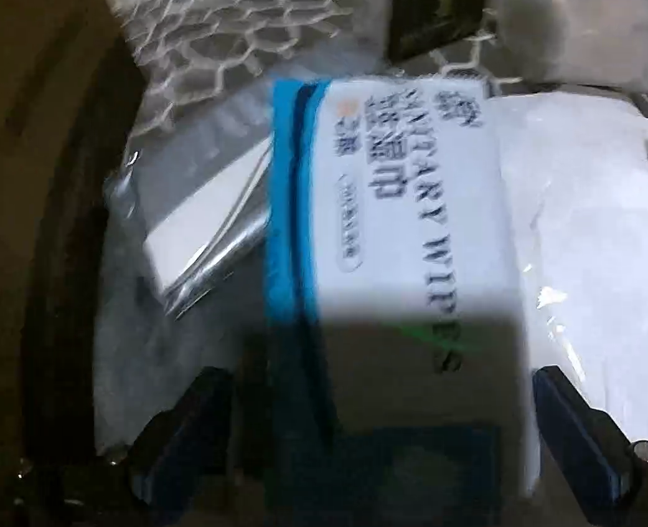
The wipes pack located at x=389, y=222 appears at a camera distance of 0.104 m.
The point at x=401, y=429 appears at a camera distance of 0.087 m.
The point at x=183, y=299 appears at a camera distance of 0.125 m.
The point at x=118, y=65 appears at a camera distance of 0.154 m.
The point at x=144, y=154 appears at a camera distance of 0.145 m.
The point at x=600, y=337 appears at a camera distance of 0.106 m.
